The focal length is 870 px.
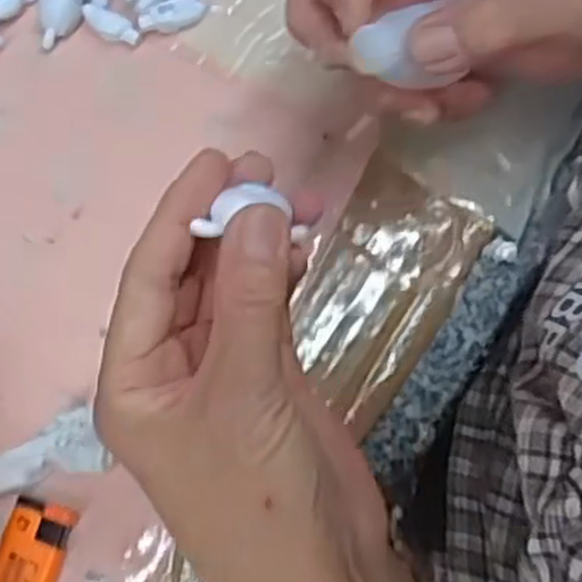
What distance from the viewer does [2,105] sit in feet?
1.200

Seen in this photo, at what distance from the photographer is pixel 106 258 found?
34.8cm

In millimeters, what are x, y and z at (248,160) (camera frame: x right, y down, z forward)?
(-14, -41, 266)

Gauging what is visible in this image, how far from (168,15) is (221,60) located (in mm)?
31

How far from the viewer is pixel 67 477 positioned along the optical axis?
32.3cm

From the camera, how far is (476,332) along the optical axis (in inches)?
14.09

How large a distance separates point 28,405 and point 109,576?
6.9cm

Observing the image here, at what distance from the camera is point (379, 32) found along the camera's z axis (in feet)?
0.922

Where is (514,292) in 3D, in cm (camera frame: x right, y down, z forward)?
(8.8, -0.1, 36.2)

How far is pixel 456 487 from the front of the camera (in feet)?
1.246

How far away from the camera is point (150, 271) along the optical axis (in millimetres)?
257

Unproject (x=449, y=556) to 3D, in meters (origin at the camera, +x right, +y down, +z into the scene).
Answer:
(0.061, 0.103, 0.370)

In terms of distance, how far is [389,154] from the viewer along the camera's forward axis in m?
0.360

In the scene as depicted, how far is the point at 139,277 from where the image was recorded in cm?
25.7
